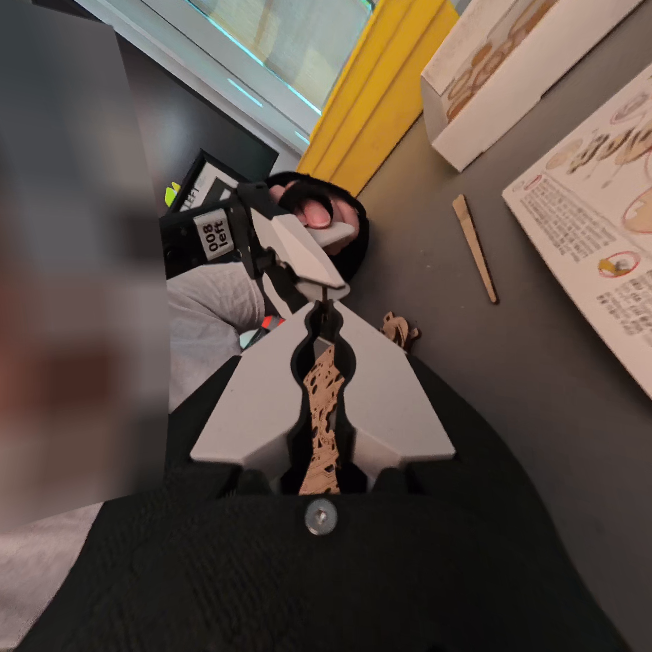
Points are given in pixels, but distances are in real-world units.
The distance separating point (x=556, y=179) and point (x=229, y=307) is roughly 40 cm.
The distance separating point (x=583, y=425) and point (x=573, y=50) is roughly 21 cm.
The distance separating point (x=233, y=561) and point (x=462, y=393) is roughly 12 cm.
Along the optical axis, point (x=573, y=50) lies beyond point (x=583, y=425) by 6 cm.
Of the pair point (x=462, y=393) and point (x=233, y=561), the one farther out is point (x=462, y=393).
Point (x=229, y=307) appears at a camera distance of 44 cm.
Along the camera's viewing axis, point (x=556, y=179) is 13 cm out.
